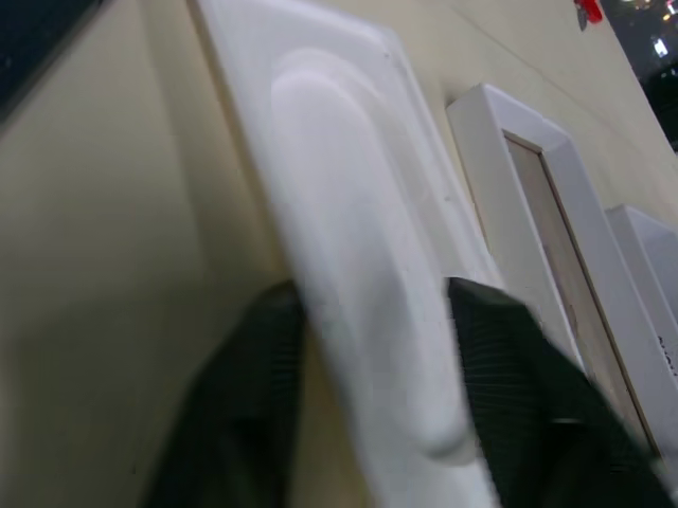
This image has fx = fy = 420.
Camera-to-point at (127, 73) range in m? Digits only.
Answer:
0.107
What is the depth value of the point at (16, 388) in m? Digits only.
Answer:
0.072
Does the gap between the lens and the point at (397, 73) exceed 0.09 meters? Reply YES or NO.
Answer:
YES
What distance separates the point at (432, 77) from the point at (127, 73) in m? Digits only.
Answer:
0.163
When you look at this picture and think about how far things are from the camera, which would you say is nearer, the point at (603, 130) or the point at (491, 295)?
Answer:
point at (491, 295)
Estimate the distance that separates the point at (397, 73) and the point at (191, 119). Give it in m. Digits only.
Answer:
0.101
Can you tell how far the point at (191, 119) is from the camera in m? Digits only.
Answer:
0.113
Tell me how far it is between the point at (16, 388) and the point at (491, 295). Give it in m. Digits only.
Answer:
0.091
